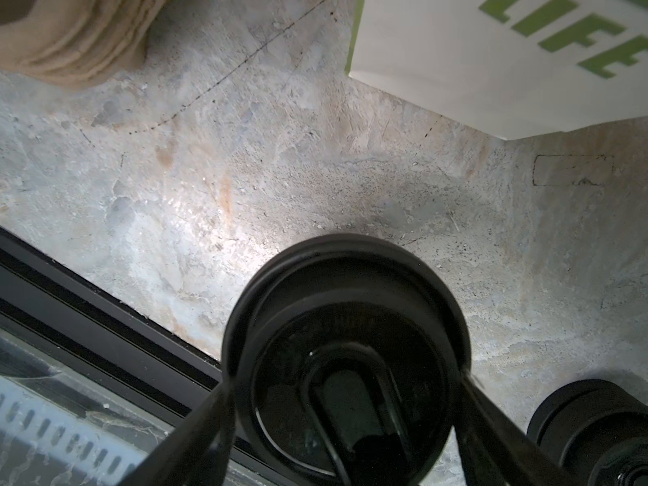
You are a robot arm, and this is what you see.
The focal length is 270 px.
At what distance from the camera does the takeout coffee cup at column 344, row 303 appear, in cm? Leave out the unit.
7.7
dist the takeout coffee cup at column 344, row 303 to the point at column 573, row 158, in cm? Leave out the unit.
19.2
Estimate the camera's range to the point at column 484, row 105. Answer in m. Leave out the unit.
0.123
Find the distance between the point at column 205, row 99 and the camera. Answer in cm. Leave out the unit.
16.9
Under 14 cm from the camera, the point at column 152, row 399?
no
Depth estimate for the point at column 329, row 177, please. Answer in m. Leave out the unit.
0.175
